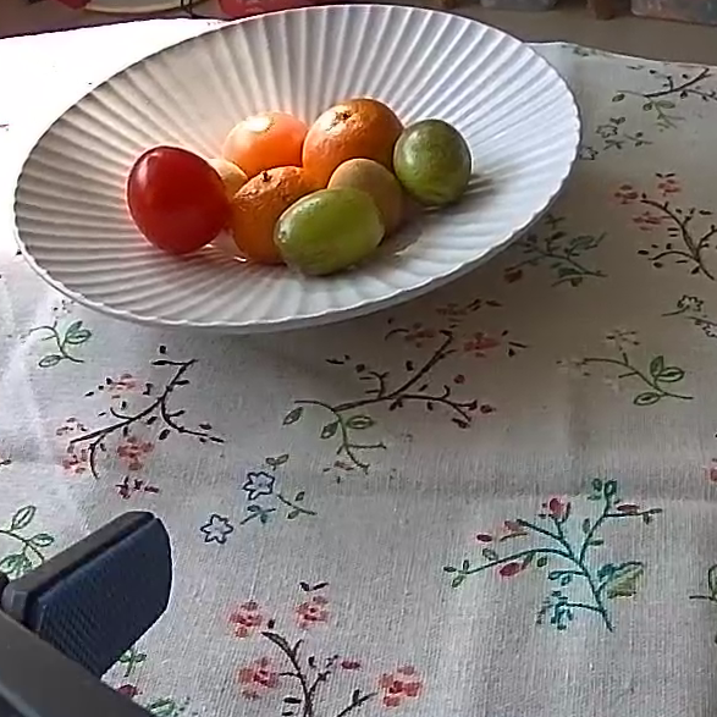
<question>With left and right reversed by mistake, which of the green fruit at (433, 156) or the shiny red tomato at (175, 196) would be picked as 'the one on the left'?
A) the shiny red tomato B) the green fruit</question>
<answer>B)</answer>
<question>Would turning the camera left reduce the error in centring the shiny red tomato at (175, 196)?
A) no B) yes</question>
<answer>B)</answer>
